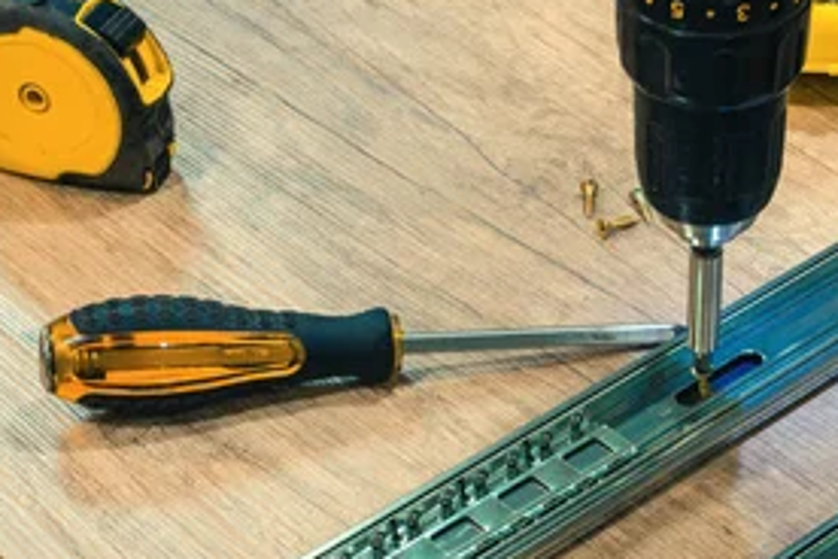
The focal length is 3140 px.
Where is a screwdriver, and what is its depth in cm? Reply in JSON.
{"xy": [259, 350], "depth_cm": 97.6}
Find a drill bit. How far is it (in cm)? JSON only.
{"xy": [702, 305], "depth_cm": 96.5}
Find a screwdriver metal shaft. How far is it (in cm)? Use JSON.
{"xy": [541, 338], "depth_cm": 100.9}
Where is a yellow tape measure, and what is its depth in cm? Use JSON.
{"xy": [65, 86], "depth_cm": 105.0}
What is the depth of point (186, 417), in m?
0.990
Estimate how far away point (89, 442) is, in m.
0.983
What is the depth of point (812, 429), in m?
0.990
